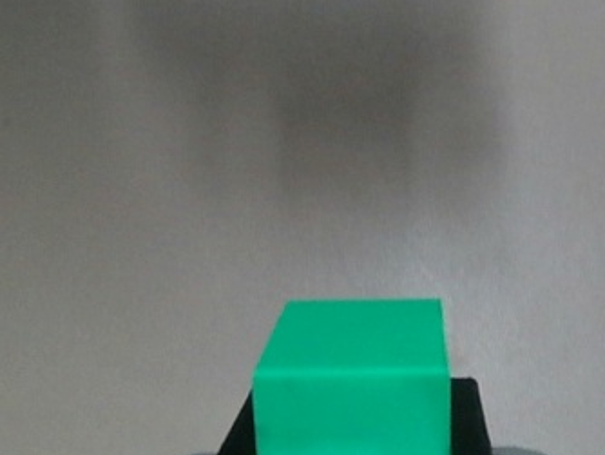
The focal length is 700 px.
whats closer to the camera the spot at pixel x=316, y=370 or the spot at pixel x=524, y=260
The spot at pixel x=316, y=370
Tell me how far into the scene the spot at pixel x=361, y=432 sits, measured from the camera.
About 0.131 metres
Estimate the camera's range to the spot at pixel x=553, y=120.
About 0.264 metres
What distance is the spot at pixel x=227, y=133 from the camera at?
About 0.283 metres
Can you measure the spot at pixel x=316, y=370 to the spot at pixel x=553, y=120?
About 0.177 metres
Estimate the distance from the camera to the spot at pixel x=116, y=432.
About 0.304 metres
